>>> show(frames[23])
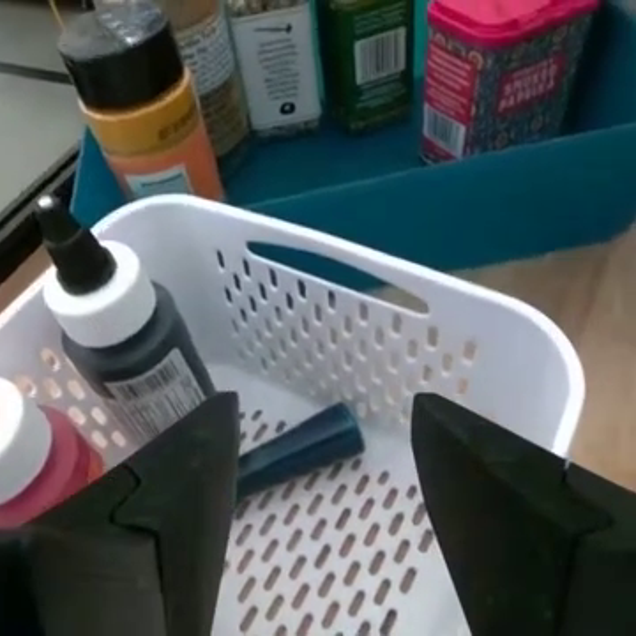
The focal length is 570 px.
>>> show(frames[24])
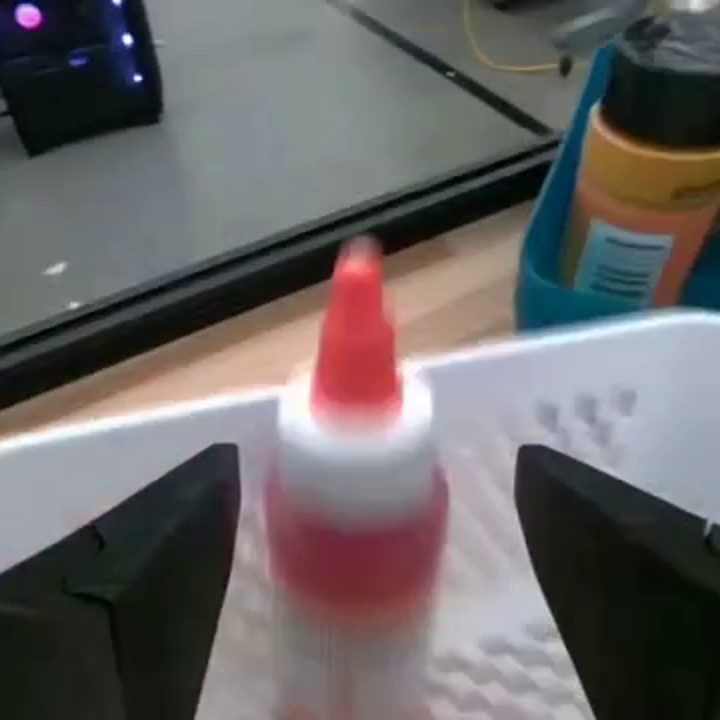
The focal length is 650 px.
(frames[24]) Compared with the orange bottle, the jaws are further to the left in the image.
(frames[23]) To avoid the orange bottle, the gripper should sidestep right.
